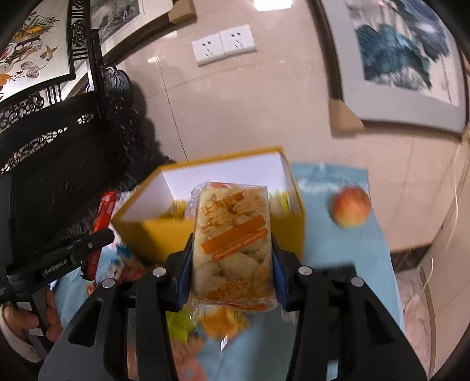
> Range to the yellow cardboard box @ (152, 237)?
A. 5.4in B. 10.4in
B. 10.4in
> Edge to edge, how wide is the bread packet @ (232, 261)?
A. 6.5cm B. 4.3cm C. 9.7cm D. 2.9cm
B. 4.3cm
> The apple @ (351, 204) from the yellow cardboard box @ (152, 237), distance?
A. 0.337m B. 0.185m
A. 0.337m
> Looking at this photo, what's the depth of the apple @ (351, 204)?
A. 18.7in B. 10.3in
B. 10.3in
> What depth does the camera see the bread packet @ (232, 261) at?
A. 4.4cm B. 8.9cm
B. 8.9cm
